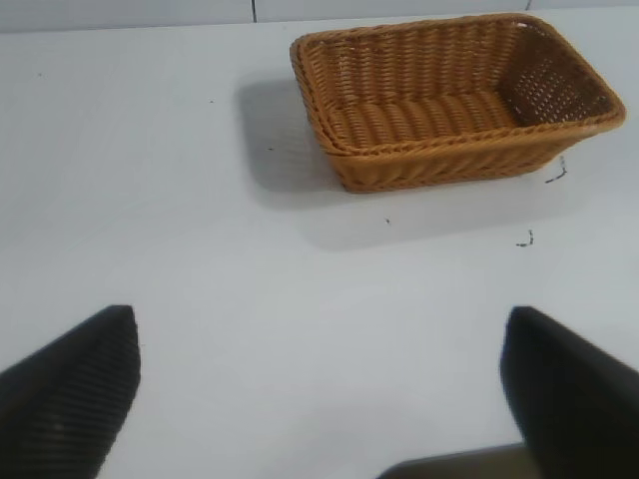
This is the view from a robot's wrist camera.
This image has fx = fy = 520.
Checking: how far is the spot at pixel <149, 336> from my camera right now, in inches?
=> 14.5in.
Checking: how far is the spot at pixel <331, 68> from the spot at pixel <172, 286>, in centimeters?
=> 25.3cm.
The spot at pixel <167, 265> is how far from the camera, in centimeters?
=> 40.6cm.
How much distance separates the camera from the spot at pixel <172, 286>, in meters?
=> 0.395m.
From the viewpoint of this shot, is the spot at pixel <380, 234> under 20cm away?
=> No.
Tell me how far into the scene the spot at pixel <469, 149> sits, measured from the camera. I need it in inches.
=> 15.6in.
